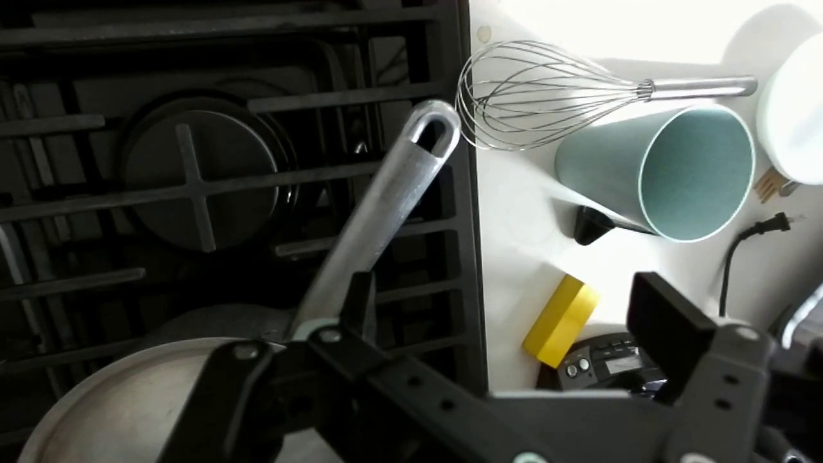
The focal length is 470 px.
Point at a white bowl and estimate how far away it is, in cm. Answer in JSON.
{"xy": [798, 116], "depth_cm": 43.2}
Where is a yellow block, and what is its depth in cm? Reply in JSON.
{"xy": [560, 322], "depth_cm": 42.4}
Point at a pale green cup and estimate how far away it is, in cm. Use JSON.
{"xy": [602, 164], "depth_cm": 33.1}
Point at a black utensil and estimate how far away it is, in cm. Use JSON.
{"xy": [589, 225], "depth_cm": 42.0}
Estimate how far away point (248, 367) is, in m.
0.10
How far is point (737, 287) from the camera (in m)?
0.49
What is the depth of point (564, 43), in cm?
38.9
